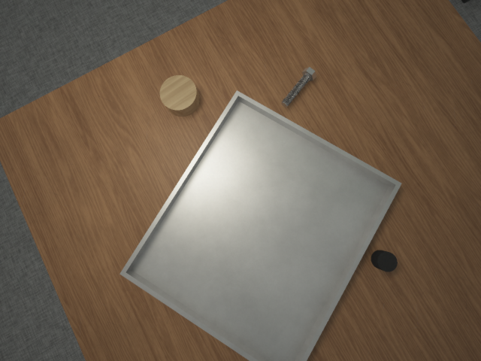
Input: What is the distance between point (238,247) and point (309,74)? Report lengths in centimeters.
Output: 27.8 cm
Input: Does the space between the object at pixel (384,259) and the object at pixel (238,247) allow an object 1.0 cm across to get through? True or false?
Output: true
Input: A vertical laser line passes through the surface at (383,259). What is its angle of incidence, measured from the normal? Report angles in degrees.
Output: 0°
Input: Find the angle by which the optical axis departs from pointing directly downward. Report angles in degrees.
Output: 8°
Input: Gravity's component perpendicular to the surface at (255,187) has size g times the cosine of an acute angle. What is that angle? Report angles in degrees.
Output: 0°
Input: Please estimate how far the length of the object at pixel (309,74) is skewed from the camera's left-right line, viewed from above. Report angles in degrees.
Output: 51°
